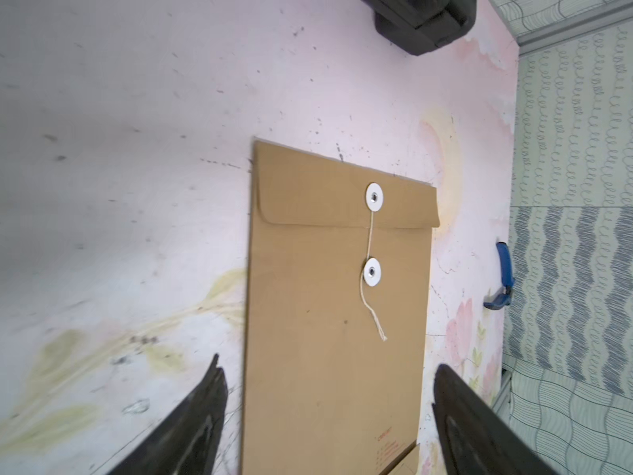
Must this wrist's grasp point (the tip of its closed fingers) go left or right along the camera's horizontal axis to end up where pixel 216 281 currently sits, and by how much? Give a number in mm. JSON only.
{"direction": "left", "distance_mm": 64}

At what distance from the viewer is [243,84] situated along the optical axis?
0.532 ft

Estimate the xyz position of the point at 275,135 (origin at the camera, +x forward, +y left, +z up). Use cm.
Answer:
(17.8, 2.7, 6.4)

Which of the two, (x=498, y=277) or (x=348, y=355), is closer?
(x=348, y=355)

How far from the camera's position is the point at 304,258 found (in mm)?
202

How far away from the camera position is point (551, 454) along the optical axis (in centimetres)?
61.2

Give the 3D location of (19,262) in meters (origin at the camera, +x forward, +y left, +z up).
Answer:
(0.113, 0.117, -0.009)

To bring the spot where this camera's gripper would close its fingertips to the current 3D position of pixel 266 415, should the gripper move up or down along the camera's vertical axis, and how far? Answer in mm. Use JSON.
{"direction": "down", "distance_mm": 68}

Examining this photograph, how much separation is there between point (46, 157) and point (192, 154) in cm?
5.6

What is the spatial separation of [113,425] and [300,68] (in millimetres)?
222

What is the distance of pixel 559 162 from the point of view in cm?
54.9

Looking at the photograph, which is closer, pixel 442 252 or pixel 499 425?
pixel 499 425

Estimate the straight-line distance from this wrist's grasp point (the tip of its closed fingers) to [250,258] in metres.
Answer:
0.099

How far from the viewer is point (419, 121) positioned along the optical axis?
0.957 ft

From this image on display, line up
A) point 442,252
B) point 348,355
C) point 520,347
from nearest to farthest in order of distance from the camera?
point 348,355 < point 442,252 < point 520,347

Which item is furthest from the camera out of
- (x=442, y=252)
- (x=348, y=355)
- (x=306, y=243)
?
(x=442, y=252)

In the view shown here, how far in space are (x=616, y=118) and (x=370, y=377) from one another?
665 millimetres

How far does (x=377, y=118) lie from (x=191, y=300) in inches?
8.18

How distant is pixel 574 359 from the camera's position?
558 mm

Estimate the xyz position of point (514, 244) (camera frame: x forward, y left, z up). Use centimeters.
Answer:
(62.8, -48.7, -1.6)

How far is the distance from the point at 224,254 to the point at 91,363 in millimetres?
74

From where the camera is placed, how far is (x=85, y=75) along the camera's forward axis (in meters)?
0.119

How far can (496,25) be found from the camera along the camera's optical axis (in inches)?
16.76

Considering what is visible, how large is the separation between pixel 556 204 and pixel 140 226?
2.469 feet

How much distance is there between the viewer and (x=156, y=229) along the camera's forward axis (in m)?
0.141

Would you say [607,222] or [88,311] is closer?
[88,311]

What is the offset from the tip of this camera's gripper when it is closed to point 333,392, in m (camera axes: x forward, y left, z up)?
(0.138, -0.010, -0.077)
